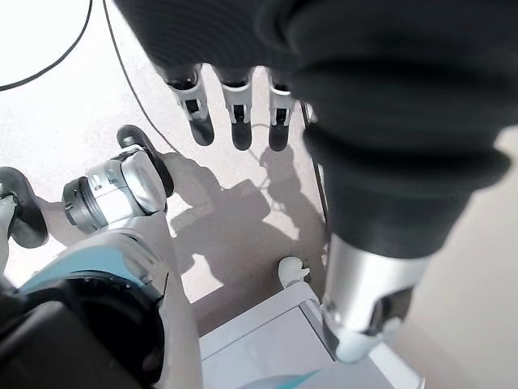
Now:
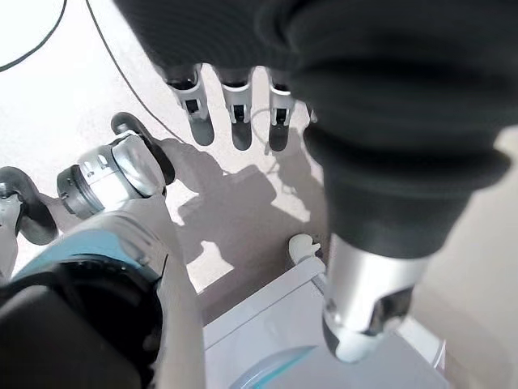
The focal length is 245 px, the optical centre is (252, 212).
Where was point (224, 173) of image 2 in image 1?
[221, 188]
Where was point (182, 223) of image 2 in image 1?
[175, 235]
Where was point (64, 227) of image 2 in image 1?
[55, 232]
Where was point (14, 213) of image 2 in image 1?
[9, 215]
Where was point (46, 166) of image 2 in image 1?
[46, 170]
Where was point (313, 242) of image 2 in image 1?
[303, 267]
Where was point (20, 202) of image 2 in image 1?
[15, 204]
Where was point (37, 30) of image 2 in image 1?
[55, 40]
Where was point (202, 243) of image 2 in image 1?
[193, 258]
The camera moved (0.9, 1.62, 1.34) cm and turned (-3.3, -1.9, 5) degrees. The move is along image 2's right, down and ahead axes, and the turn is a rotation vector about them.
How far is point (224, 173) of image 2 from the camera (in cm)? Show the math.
In image 1: (221, 188)
Lens distortion: small
Corrected for the turn = (221, 188) rotated by (3.3, 1.9, -5) degrees = (226, 176)
Shift in y = 176 - 173 = 3 px, too small to triangulate
Estimated depth ≈ 73.1 cm
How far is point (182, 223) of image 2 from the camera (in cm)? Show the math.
In image 1: (175, 235)
Lens distortion: small
Corrected for the turn = (175, 235) rotated by (3.3, 1.9, -5) degrees = (186, 227)
Shift in x = 186 - 182 = 4 px, too small to triangulate
Estimated depth ≈ 75.1 cm
